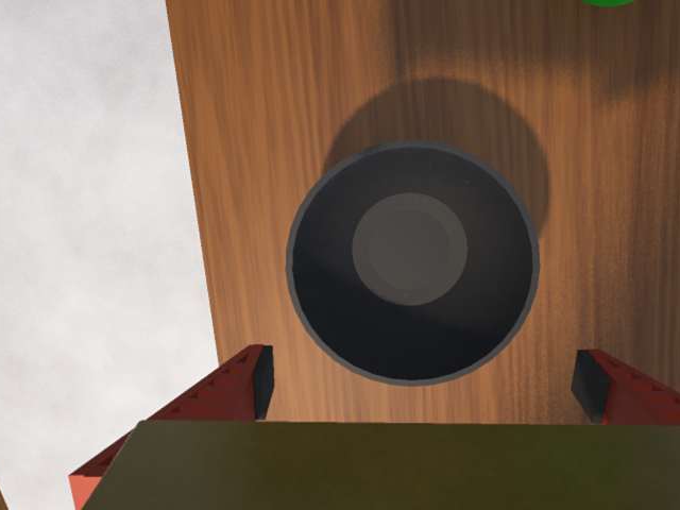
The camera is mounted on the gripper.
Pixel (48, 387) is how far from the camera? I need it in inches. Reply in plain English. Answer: It's roughly 11.9 in from the lens.
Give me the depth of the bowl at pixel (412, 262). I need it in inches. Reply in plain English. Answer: Roughly 10.1 in from the viewpoint.
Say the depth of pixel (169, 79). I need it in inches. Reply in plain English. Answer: The depth is 10.2 in.
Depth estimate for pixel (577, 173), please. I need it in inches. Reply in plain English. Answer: About 9.6 in from the camera.
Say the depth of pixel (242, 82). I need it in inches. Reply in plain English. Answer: That's 10.0 in.
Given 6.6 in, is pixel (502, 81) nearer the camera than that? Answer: no
